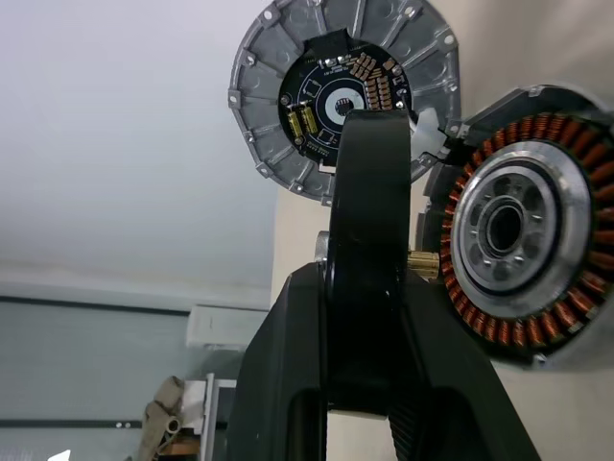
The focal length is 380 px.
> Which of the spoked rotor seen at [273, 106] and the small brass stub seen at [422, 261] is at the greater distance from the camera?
spoked rotor
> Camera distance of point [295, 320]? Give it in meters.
0.067
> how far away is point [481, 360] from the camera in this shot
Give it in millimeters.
62
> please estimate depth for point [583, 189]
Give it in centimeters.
10.7
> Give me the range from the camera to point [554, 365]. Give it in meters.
0.105
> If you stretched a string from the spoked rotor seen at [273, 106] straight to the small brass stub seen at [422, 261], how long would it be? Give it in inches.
3.5
